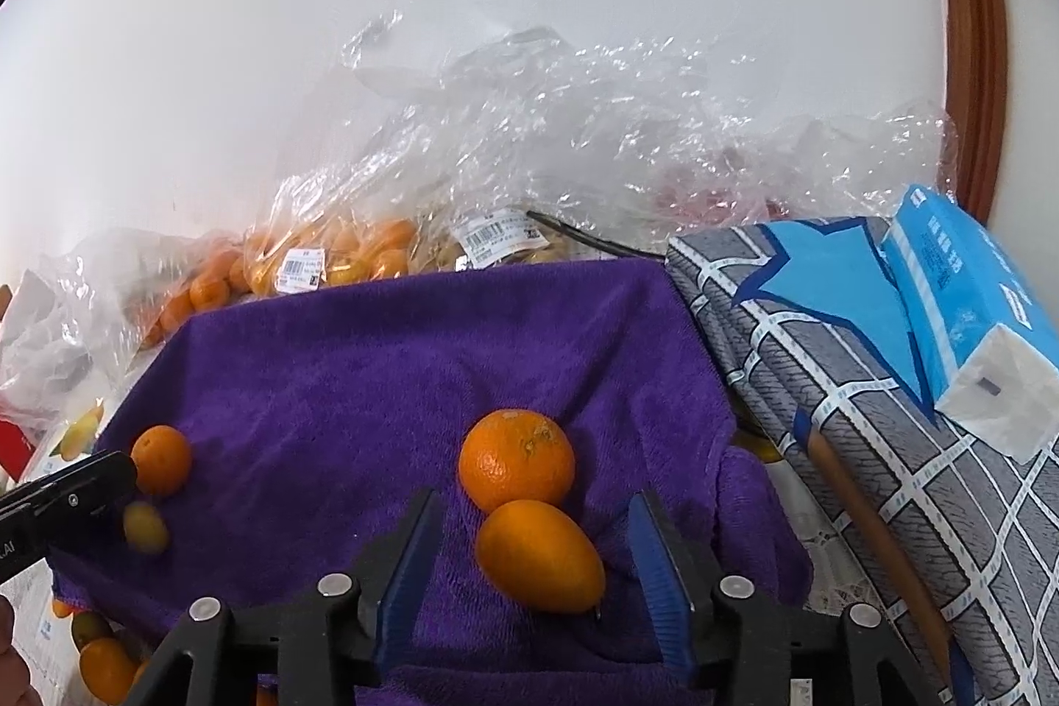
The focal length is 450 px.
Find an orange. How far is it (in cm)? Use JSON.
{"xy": [516, 455], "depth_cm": 15.1}
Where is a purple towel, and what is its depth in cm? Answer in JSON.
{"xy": [316, 408], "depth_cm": 22.2}
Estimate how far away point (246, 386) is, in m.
0.242
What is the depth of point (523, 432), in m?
0.156
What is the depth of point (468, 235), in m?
0.281
